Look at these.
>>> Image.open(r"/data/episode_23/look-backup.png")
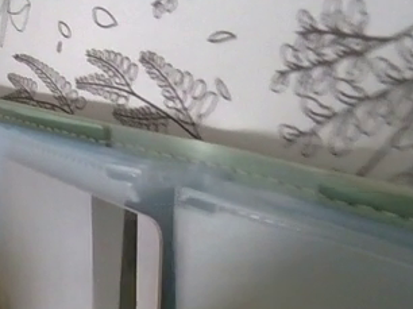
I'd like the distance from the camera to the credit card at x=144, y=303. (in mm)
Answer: 91
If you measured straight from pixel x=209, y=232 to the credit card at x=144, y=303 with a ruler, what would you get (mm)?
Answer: 21
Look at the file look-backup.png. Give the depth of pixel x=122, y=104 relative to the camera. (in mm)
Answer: 103
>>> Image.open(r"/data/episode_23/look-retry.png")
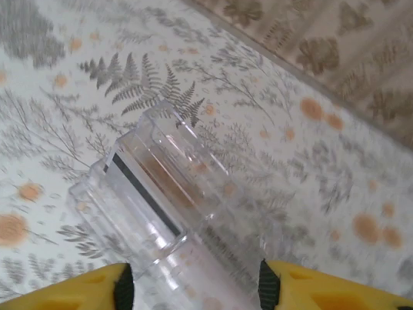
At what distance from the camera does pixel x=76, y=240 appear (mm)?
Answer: 272
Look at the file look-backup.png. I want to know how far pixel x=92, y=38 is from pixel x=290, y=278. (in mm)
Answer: 63
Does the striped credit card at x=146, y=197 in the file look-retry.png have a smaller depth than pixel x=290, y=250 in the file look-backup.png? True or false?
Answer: false
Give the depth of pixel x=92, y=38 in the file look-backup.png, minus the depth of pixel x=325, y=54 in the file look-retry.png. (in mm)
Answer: -361
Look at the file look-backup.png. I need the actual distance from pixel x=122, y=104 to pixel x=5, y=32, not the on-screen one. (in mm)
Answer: 46
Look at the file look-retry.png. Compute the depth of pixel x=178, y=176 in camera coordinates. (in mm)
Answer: 335
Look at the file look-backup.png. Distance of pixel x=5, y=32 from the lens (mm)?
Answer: 128
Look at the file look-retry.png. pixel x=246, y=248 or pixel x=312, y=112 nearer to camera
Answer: pixel x=246, y=248
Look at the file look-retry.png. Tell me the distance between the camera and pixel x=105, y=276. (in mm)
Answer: 79
